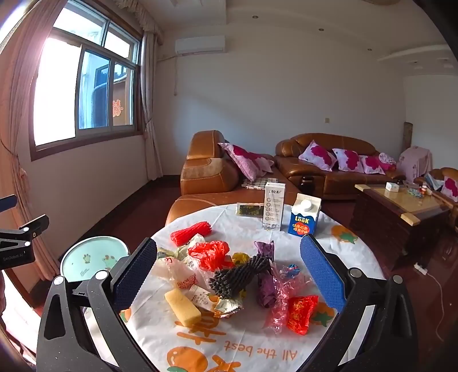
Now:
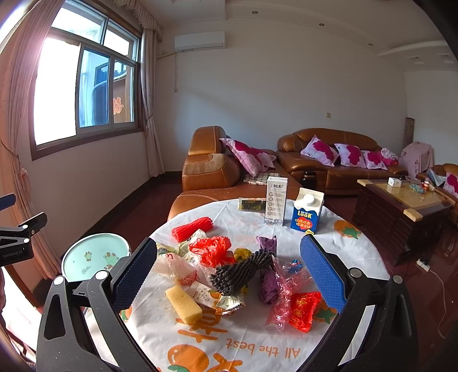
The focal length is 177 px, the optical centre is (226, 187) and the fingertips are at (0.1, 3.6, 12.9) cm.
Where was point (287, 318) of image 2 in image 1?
[284, 321]
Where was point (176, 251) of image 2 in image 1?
[175, 255]
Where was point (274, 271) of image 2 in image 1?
[272, 275]
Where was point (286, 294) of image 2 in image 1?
[283, 298]
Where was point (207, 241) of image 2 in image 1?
[206, 245]
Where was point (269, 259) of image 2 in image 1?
[267, 264]
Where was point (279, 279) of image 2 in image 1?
[276, 283]
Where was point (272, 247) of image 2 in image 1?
[269, 251]
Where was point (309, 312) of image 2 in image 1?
[306, 315]
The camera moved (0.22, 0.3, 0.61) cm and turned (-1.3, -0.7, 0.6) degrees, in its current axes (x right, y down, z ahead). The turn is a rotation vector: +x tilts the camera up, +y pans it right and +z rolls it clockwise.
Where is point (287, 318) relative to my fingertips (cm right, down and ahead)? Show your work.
In image 1: (284, 321)
Lens distortion: too large to triangulate
Depth: about 17.6 cm
Right of the camera: about 8.0 cm
Down from the camera: about 17.3 cm
From the fingertips = (right, down, depth) - fingertips = (8.0, 17.3, 17.6) - (0.1, 3.6, 12.9) = (7.9, 13.7, 4.7) cm
Between the fingers? no
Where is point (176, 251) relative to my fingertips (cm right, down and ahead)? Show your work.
In image 1: (175, 255)
Lens distortion: small
Without the rotation = (175, 255) rotated by (1.3, 0.7, -0.6) degrees = (178, 251)
Parallax in x = 178 - 176 = 2 px, too small to triangulate
Depth: about 34.8 cm
Right of the camera: about -10.7 cm
Down from the camera: about 13.5 cm
From the fingertips = (right, down, depth) - fingertips = (-10.7, 13.5, 34.8) - (0.1, 3.6, 12.9) = (-10.8, 9.9, 21.9) cm
Between the fingers? no
